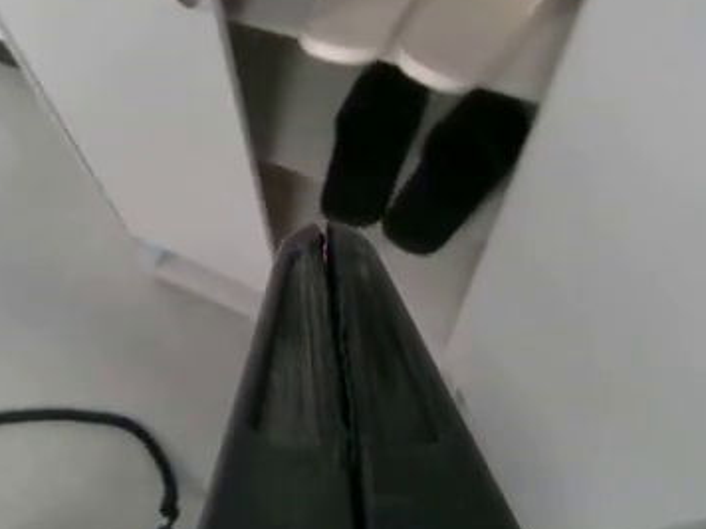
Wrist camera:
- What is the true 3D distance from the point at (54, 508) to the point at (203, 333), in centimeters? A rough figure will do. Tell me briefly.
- From the point at (54, 508) to the point at (203, 333) it is 39 cm.
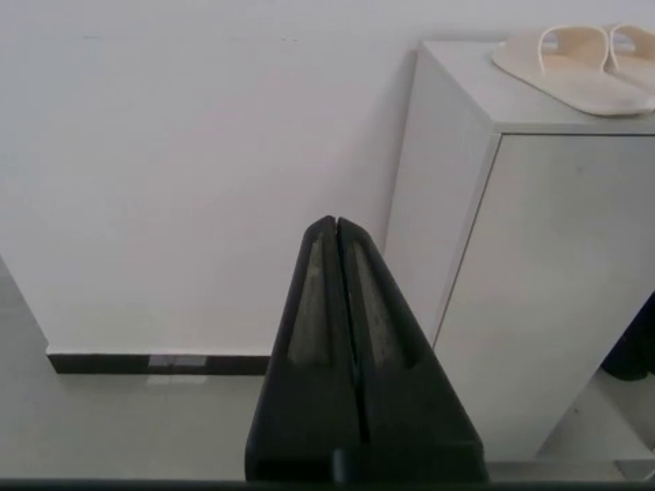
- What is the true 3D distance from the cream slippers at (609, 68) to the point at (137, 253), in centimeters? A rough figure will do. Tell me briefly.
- From the cream slippers at (609, 68) to the point at (137, 253) it is 73 cm.
